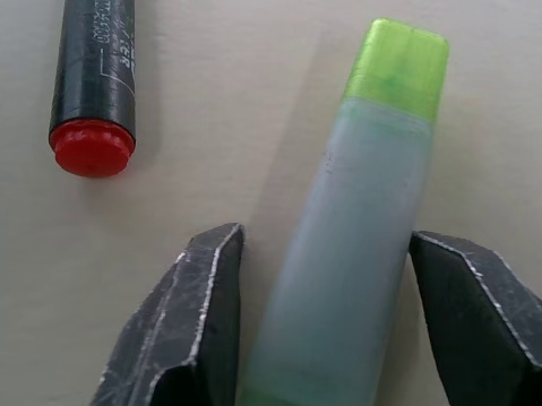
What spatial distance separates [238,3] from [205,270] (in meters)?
0.107

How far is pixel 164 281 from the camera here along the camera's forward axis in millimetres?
73

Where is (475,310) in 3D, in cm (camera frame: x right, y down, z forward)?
(3.2, 1.7, 6.9)

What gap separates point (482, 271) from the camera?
0.072 metres

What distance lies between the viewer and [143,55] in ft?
0.430

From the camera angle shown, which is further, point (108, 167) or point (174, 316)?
point (108, 167)

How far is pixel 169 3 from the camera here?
0.471ft

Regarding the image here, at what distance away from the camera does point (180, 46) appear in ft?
0.442

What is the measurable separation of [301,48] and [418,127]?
0.163 ft

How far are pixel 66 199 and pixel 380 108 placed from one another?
0.256 feet

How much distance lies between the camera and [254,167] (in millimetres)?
119

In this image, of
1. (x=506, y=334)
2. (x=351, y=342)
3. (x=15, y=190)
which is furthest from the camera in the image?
(x=15, y=190)

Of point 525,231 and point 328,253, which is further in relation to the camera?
point 525,231

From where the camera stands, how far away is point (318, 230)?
92mm

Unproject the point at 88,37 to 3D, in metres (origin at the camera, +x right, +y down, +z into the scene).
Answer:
(-0.046, -0.042, 0.113)

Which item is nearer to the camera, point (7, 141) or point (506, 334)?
point (506, 334)

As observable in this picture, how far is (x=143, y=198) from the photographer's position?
111 millimetres

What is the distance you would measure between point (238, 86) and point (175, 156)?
1.18 inches

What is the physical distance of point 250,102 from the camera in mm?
129

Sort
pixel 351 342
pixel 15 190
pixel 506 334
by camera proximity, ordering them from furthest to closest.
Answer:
pixel 15 190
pixel 351 342
pixel 506 334

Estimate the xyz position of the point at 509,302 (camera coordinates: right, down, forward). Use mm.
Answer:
(36, 15, 65)

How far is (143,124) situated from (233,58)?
0.036 m

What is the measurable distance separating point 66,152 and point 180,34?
5.6cm
